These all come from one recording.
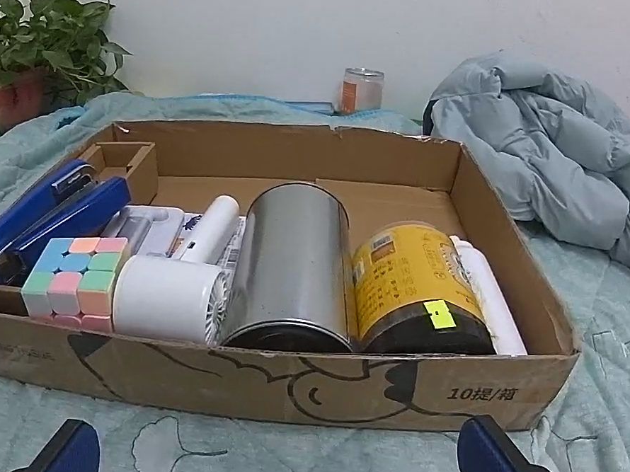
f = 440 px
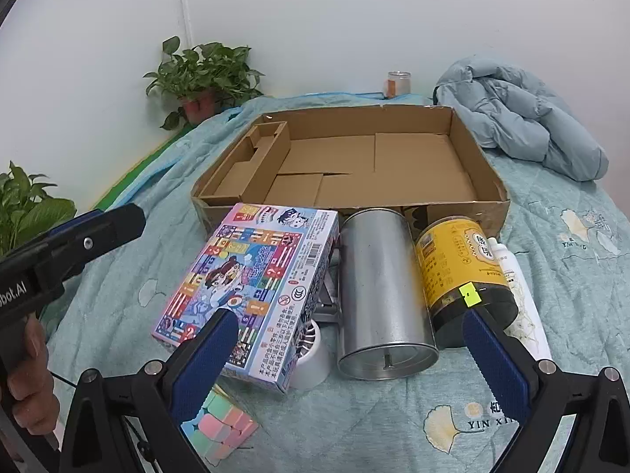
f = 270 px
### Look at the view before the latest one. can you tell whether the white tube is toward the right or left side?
Left.

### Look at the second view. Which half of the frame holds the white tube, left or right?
Right.

